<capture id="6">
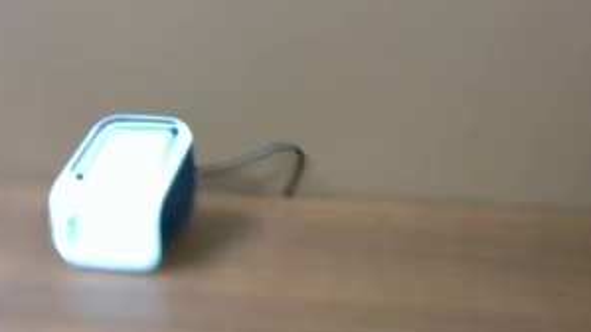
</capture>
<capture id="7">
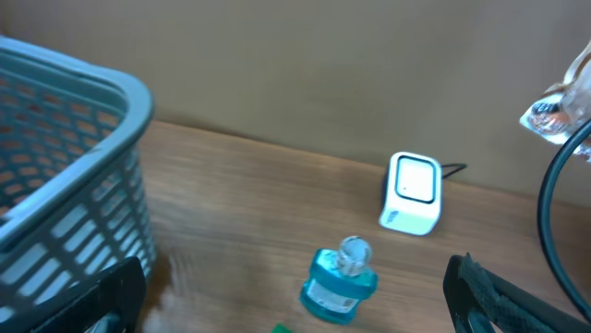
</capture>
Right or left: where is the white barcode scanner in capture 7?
right

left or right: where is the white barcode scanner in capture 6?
left

